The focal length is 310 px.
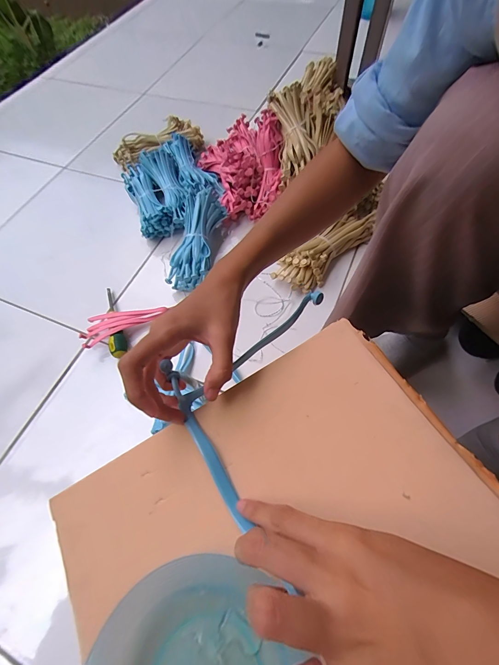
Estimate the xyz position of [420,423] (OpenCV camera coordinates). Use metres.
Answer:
(0.133, 0.071, 0.245)

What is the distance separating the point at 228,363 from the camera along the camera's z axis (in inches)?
9.37

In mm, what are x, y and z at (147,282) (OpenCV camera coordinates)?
(-212, -105, 651)

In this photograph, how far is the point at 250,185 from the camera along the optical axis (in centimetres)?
64.0

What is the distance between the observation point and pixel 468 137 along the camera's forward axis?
18.5 centimetres

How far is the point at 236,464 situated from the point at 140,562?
0.088 m

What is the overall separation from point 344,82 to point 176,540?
0.980 meters

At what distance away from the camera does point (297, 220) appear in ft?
0.971

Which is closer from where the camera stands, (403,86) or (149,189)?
(403,86)

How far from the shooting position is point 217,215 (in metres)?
0.630

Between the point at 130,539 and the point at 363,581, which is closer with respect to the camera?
the point at 363,581

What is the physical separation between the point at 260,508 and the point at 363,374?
13.2 cm

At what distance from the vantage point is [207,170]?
2.408ft

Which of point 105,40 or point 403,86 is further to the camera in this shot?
point 105,40

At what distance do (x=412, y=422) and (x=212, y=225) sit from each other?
0.519 m

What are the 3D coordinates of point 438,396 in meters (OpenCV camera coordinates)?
(0.307, 0.103, 0.508)

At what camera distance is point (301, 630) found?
12.7cm

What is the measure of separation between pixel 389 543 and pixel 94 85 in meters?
1.512

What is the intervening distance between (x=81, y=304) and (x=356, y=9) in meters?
1.018

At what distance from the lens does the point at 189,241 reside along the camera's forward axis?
0.601 meters

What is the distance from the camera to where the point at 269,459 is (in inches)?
9.55

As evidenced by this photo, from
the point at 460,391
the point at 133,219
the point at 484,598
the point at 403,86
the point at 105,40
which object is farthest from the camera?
the point at 105,40

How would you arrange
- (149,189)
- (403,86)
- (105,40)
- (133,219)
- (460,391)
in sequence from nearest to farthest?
(403,86) → (460,391) → (149,189) → (133,219) → (105,40)
